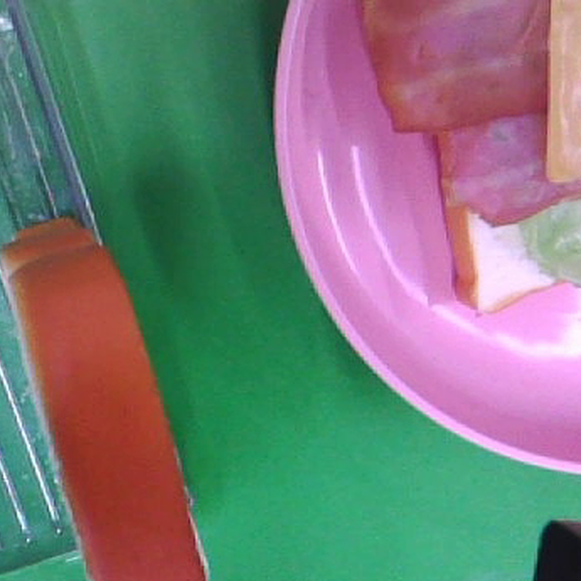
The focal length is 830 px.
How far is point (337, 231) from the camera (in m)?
0.249
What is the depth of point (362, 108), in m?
0.252
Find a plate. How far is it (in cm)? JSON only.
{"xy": [573, 379], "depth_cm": 26.4}
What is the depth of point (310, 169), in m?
0.244
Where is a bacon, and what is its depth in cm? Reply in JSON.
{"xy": [490, 160], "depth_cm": 23.3}
